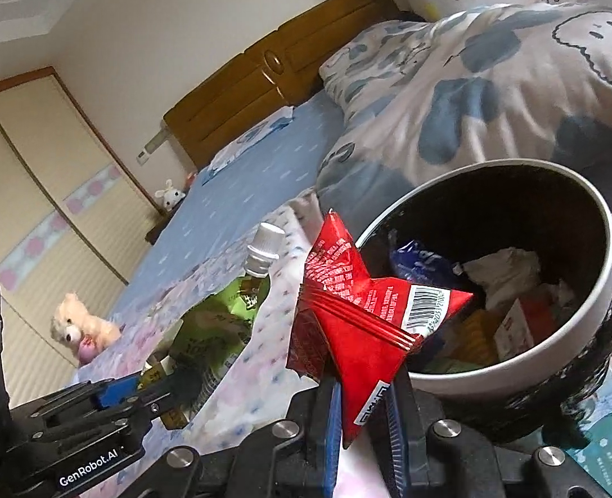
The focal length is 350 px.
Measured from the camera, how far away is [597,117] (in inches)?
9.65

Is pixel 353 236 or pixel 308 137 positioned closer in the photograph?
pixel 353 236

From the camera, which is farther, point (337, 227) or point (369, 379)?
point (337, 227)

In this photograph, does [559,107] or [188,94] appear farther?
[188,94]

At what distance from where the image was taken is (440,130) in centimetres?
34.3

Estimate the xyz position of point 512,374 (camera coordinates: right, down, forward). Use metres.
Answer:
(0.095, 0.058, 0.133)

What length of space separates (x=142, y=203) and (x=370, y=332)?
9.666 feet

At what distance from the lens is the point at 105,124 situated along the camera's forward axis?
240.0cm

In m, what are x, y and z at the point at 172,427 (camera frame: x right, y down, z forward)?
(-0.083, 0.102, 0.176)

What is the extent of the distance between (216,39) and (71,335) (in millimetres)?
2161

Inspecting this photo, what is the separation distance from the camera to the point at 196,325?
7.15 inches

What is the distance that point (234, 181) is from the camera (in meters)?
1.515

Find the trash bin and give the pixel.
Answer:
[598, 303]

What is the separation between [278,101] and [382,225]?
86.10 inches

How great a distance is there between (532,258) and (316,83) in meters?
2.198

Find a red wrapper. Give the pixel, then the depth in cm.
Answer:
(365, 320), 10.7 cm

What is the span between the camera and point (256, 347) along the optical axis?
30.2 cm

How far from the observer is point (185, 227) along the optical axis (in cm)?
144.5

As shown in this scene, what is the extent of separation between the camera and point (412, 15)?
174.5cm
